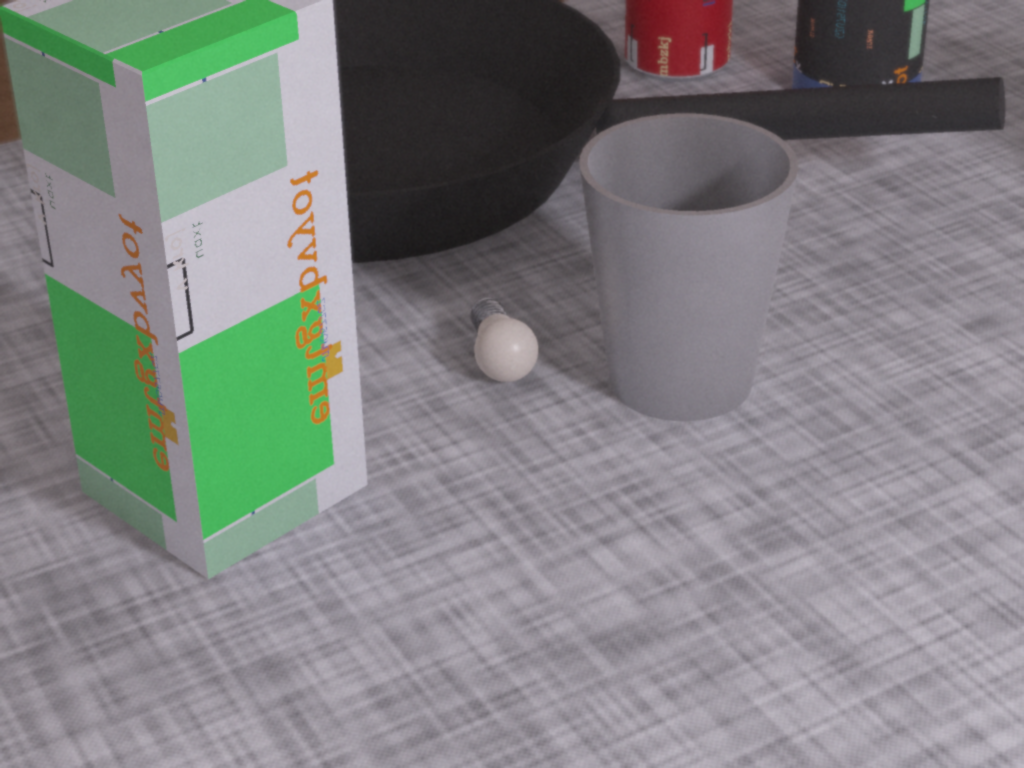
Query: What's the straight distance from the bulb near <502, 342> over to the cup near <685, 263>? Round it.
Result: roughly 4 inches
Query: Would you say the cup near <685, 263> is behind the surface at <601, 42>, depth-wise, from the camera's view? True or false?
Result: false
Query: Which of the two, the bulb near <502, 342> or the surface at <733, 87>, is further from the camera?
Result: the surface at <733, 87>
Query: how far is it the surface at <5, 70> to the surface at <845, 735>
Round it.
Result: roughly 109 inches
